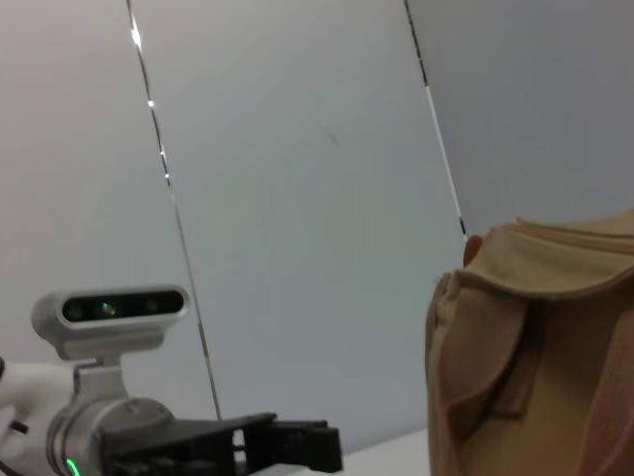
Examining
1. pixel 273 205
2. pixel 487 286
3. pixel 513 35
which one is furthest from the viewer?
pixel 273 205

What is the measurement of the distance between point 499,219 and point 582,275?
59.1cm

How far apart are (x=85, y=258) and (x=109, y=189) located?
0.091 m

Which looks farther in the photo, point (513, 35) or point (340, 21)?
point (340, 21)

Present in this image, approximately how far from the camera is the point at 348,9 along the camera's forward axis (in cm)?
93.4

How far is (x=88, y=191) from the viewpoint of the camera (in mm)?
801

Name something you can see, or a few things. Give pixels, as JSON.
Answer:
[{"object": "bag", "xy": [550, 349]}]

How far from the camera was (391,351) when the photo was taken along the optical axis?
0.883 m

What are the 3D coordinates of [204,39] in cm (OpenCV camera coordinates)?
(-15.2, -26.7, 86.8)

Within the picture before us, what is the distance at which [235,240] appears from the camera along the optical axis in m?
0.844

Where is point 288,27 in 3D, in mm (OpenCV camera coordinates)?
(-39, -297, 905)

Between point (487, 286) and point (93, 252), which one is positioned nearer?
point (487, 286)

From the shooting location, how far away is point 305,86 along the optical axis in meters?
0.900

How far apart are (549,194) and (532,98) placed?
0.381 feet

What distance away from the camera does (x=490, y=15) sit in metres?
0.802

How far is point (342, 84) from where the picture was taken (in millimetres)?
916

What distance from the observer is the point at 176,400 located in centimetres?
79.9

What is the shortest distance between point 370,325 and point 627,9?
19.07 inches
